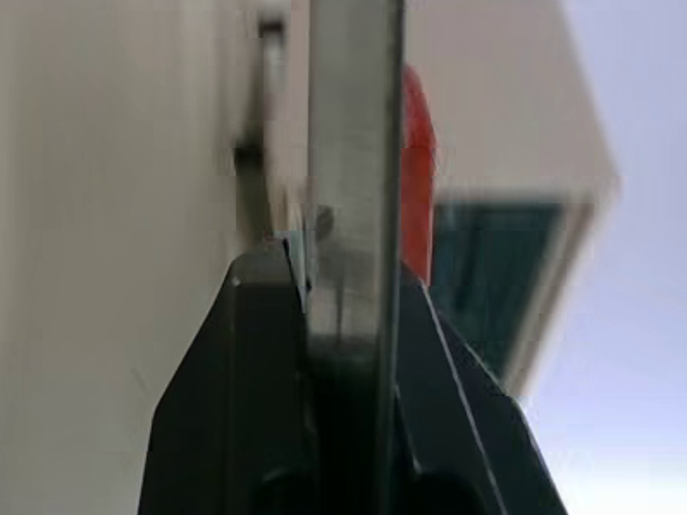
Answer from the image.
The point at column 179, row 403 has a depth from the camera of 6.3 cm.
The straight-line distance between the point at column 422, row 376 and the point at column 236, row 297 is 2.1 cm.
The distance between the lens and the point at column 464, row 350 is 7.3 cm.
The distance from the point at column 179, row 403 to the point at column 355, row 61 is 3.5 cm.
